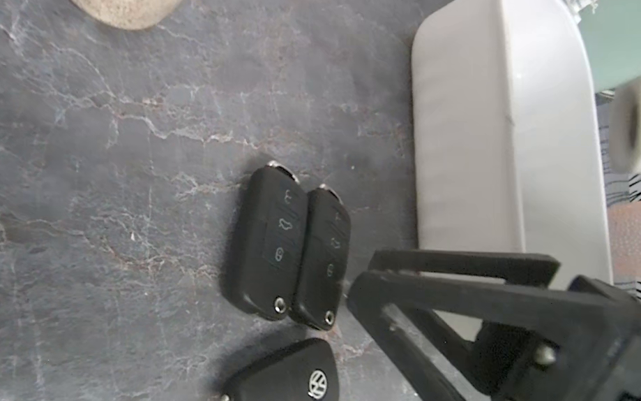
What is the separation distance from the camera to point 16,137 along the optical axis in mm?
141

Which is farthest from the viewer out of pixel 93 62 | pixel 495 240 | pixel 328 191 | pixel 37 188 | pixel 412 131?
pixel 412 131

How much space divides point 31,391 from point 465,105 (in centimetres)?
27.5

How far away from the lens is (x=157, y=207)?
18.1 centimetres

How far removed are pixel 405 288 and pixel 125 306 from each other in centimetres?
10.5

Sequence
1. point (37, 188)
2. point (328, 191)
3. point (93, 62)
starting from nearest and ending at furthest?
point (37, 188), point (93, 62), point (328, 191)

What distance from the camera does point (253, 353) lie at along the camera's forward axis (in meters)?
0.211

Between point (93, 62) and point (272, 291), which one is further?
point (272, 291)

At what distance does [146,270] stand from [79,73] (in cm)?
7.5

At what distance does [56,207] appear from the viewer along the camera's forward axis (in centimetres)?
14.8

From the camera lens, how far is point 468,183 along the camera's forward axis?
30.3 centimetres

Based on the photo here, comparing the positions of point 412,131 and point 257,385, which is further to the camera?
point 412,131

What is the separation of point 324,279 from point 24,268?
0.136 metres

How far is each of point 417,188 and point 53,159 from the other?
0.790ft

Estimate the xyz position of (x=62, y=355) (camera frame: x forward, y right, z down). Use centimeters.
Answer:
(14.2, -8.8, 5.0)

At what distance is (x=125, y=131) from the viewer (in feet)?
0.574

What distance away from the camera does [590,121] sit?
425 mm

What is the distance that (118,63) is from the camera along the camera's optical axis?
0.582 feet

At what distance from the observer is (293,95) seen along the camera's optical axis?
0.852 ft

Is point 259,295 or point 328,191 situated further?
point 328,191

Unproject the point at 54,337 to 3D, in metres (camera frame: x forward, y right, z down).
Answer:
(0.141, -0.090, 0.044)

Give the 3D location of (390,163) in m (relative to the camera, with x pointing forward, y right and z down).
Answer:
(0.325, 0.040, -0.021)

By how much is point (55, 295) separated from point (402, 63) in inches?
11.00
